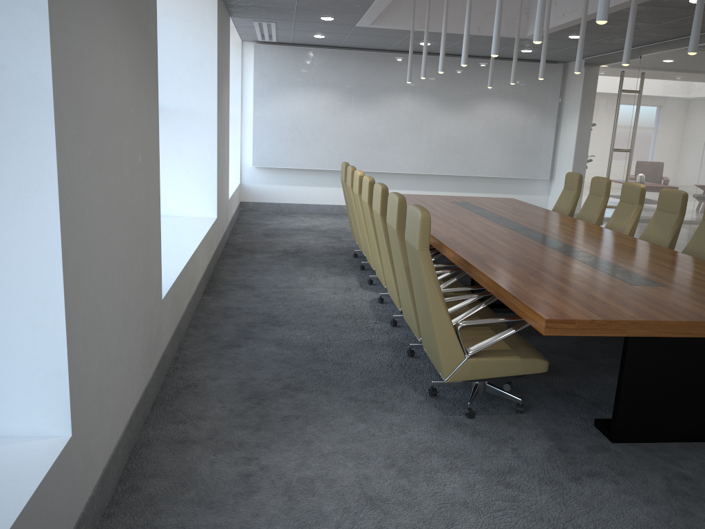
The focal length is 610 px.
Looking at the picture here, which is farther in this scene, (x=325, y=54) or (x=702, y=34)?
(x=325, y=54)

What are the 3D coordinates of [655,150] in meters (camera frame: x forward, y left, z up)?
(10.05, -4.99, 1.88)

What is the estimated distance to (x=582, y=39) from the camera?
22.4 ft

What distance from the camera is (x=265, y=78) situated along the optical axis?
12.6 m

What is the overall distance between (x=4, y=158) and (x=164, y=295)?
240 cm

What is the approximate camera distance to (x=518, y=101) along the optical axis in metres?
13.3

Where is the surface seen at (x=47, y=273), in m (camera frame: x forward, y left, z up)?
(2.37, 1.18, -0.03)

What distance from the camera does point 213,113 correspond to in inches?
316

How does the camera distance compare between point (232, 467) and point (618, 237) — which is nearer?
point (232, 467)

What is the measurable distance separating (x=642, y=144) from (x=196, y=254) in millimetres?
7984

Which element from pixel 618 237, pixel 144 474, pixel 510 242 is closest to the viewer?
pixel 144 474

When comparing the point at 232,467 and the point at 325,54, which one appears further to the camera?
the point at 325,54

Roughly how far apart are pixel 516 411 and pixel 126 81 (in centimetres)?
329

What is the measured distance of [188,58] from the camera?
7832 mm

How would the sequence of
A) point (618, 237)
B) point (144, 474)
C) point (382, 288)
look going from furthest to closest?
point (382, 288) > point (618, 237) > point (144, 474)

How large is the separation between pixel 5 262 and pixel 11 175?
33cm

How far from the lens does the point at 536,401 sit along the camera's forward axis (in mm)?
4501

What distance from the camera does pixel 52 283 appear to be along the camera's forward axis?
2.38 metres

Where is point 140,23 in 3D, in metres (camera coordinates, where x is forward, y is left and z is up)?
(3.57, 1.24, 1.41)

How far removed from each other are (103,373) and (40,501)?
84 cm

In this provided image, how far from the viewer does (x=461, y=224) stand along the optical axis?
690 centimetres

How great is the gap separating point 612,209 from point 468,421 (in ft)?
27.9

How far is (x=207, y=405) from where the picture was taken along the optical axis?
13.7 feet
